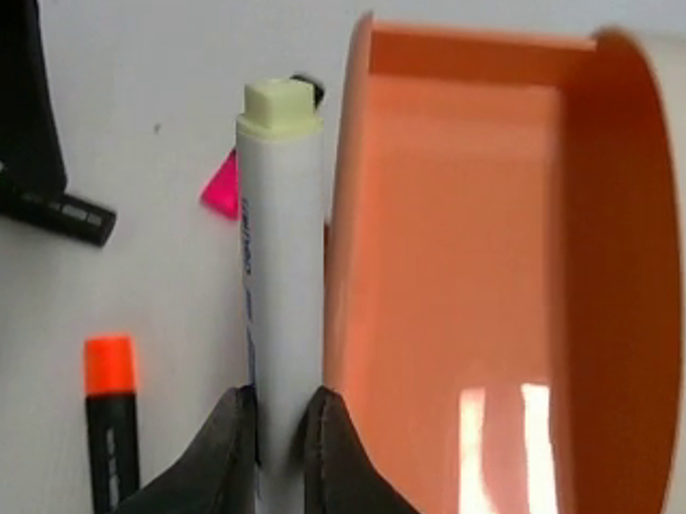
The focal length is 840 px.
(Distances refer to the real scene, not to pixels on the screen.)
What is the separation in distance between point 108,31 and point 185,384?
0.807 feet

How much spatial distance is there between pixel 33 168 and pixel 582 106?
221mm

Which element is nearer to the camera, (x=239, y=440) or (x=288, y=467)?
(x=239, y=440)

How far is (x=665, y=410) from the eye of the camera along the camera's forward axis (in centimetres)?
22.1

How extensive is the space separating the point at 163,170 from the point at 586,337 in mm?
308

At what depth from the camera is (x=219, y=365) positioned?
464mm

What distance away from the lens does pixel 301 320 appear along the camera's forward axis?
0.446 feet

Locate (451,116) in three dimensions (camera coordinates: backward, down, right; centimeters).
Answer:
(-32.7, -5.3, 4.1)

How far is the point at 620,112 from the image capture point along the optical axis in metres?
0.302

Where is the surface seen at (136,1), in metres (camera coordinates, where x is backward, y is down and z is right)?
(-0.564, -0.169, -0.137)

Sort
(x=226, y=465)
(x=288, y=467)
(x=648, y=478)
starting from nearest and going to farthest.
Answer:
(x=226, y=465) < (x=288, y=467) < (x=648, y=478)

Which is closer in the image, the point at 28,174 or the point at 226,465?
the point at 226,465

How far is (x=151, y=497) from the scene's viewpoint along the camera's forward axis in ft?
0.306

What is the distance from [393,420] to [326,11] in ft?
1.204

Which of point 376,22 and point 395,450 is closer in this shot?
point 395,450

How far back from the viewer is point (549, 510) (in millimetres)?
266

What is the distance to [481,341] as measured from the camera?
28.9 cm

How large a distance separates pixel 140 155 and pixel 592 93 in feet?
0.958

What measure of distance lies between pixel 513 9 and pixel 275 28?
16.0 centimetres

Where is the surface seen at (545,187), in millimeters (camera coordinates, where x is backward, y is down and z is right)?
(-317, -25, 75)

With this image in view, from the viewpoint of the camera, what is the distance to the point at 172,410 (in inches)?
17.77

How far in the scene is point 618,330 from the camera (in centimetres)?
26.6

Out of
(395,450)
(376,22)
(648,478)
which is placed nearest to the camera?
(648,478)
